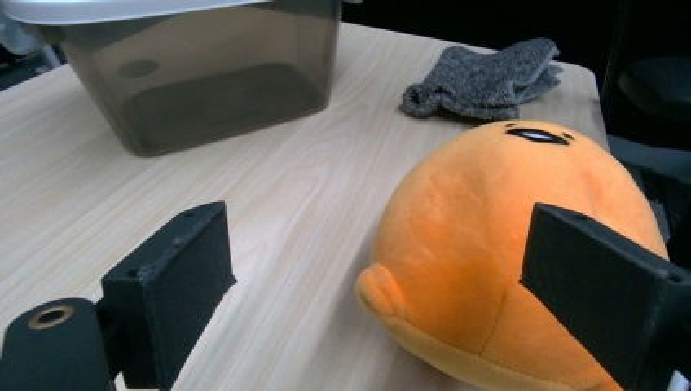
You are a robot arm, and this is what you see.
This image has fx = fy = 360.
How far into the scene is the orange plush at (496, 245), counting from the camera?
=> 130 millimeters.
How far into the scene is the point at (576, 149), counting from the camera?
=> 157 millimeters.
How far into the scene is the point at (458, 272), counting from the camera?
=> 134 millimeters.
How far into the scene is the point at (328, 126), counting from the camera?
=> 343 millimeters.
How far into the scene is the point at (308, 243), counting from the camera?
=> 245 millimeters.
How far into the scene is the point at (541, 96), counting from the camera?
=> 396 millimeters.
